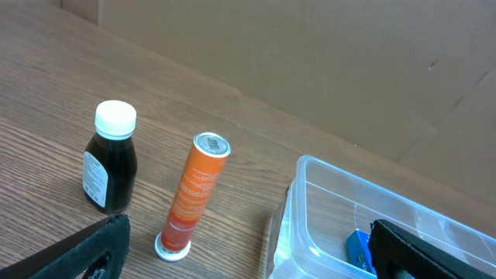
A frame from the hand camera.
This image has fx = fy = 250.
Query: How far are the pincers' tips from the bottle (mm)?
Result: around 168 mm
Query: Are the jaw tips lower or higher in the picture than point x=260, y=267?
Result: higher
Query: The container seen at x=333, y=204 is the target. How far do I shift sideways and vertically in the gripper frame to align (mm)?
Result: 101 mm to the right, then 127 mm down
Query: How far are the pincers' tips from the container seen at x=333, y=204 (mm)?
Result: around 231 mm
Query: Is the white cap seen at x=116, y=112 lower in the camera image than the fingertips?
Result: no
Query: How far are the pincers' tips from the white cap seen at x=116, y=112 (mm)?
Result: around 163 mm
